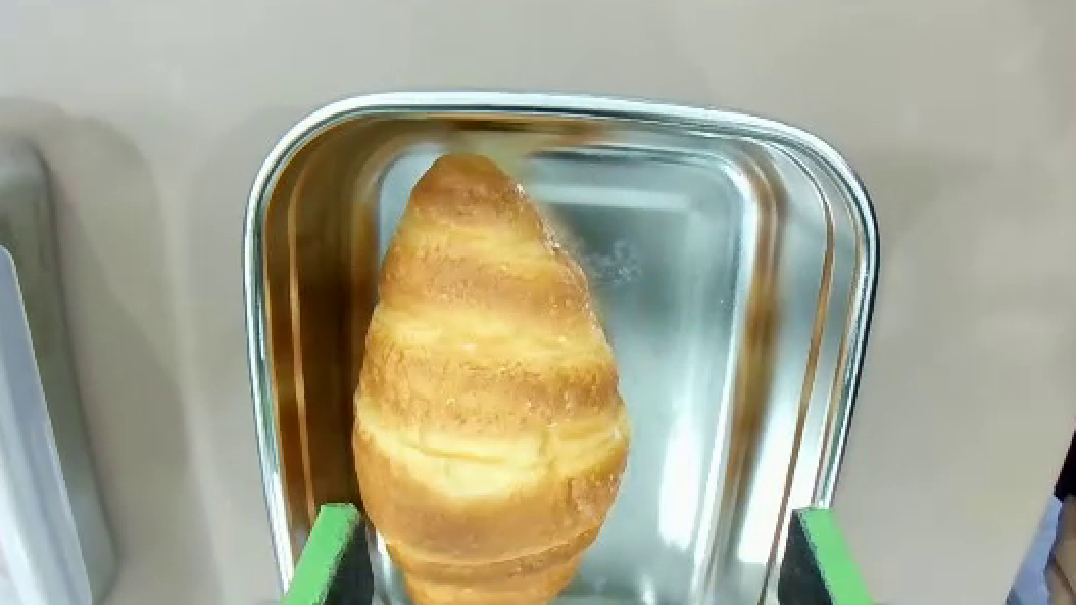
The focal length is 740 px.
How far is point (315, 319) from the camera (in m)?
0.17
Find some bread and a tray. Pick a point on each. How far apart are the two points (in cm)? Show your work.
Bread: pixel (488, 407), depth ~ 15.7 cm
Tray: pixel (721, 229), depth ~ 19.2 cm
Offset across the image ~ 7.1 cm
Depth offset = 19.2 - 15.7 = 3.5 cm
Distance = sqrt(offset across the image**2 + depth offset**2) = sqrt(7.1**2 + 3.5**2) = 7.9 cm
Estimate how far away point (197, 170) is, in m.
0.19
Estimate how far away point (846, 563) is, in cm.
11.0
